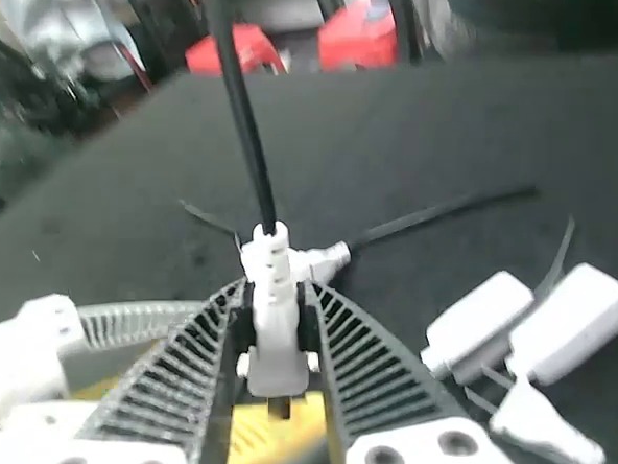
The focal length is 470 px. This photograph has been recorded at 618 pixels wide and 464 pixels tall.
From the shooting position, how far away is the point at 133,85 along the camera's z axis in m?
2.010

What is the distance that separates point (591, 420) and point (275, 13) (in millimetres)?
2421

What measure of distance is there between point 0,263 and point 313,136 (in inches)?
14.37

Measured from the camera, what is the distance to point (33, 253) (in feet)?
1.649

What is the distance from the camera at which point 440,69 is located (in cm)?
44.9

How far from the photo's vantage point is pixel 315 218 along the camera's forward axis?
14.20 inches

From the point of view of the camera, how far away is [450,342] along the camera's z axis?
0.716 ft

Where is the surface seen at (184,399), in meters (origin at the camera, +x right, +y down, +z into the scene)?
(-0.023, 0.030, 0.086)

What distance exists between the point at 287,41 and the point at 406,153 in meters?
2.090

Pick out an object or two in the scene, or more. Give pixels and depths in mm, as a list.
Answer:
- plug (275, 348): 120 mm

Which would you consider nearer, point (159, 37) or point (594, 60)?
point (594, 60)

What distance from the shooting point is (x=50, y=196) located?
598 mm

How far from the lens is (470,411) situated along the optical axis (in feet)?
0.699

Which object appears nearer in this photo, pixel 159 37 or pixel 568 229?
pixel 568 229

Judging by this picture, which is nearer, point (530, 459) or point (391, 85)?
point (530, 459)

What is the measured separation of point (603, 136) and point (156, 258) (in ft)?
1.134

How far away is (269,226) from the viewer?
111 millimetres

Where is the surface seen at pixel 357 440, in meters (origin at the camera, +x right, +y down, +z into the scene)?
(0.008, 0.034, 0.079)
